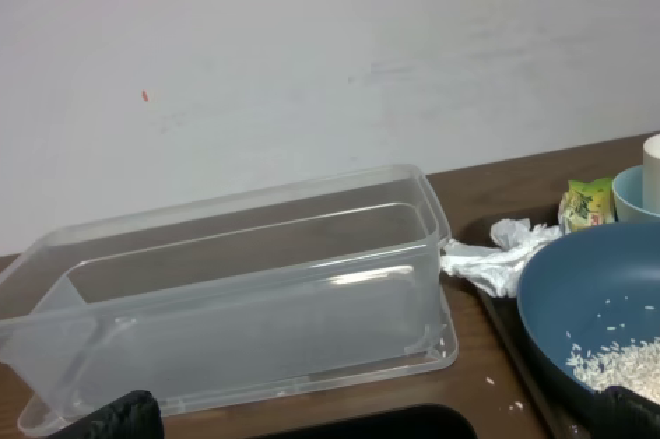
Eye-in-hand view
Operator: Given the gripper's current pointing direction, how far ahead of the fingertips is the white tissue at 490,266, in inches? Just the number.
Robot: 9.7
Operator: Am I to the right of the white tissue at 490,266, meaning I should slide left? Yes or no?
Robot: No.
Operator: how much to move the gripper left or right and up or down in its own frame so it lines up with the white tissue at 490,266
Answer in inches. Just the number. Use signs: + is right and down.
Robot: [3.6, 3.8]
